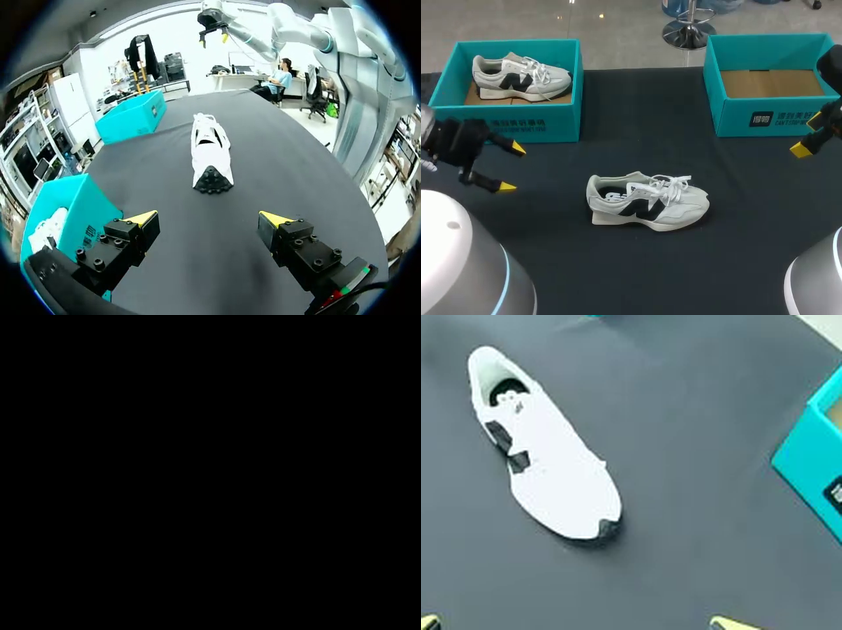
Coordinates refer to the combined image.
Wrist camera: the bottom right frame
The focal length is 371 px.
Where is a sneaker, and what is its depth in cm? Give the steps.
Location: (541, 453)
Edge pixels: (509, 472), (568, 422)
Apparent span = √((568 - 509)² + (472 - 422)²) = 77 px
Physical span ≈ 9.6 cm
Distance from the camera = focal length · physical span / apparent span = 371 · 9.6 / 77 = 46.3 cm
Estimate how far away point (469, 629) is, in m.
0.43
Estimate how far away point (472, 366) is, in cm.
46.3
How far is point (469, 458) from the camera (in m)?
0.53
